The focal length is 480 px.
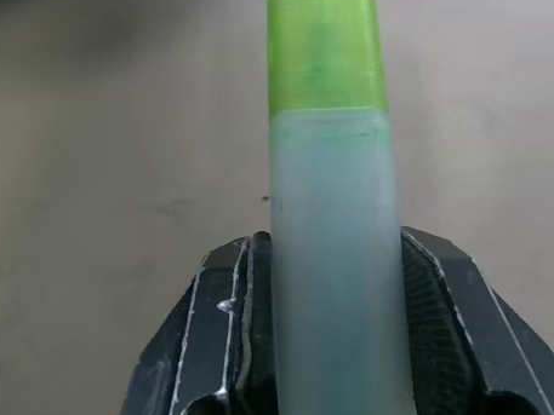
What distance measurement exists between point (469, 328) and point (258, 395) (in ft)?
0.095

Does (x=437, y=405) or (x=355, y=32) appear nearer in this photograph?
(x=437, y=405)

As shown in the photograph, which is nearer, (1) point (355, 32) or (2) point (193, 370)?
(2) point (193, 370)

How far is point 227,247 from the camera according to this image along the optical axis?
8.7 cm

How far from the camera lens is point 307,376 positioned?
0.256 feet

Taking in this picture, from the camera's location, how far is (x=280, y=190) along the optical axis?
0.087 m

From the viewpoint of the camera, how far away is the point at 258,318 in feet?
0.234

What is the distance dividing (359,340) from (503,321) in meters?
0.023

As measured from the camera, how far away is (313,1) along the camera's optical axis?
0.096m

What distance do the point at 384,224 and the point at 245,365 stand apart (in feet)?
0.118

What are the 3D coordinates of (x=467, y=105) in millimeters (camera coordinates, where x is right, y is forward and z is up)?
(58, 144, 31)

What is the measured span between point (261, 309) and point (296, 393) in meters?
0.016

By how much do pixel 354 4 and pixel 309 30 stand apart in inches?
0.44

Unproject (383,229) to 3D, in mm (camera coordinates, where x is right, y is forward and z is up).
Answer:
(19, 83, -4)

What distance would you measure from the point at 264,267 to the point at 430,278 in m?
0.028

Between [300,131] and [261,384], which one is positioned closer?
[261,384]

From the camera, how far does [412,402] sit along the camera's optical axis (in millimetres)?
79

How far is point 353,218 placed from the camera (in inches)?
3.27

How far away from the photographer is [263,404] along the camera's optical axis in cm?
6.3

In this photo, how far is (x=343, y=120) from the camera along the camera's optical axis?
3.46 inches

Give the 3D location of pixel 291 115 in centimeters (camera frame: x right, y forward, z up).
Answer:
(0.3, 8.9, 1.7)
